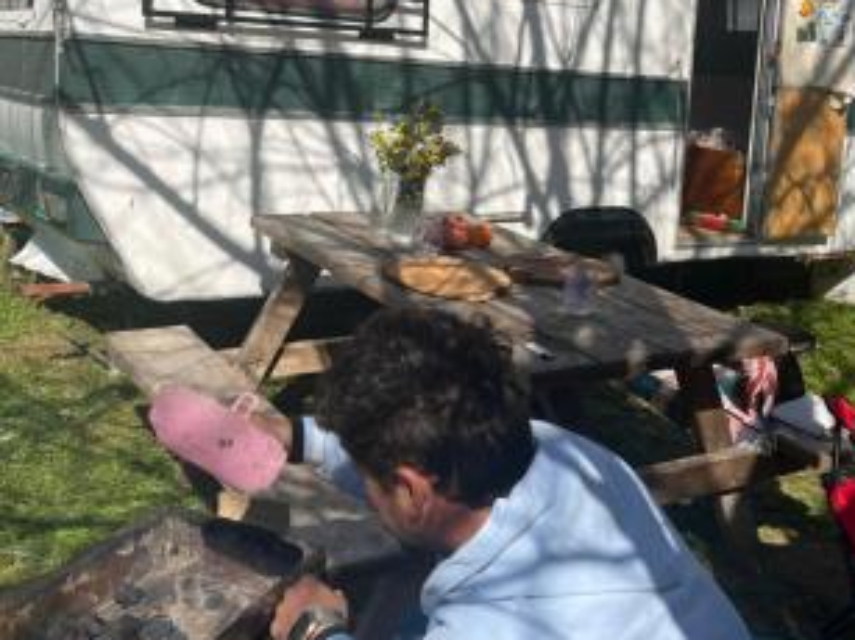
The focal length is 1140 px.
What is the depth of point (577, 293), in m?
3.688
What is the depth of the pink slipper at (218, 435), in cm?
260.5
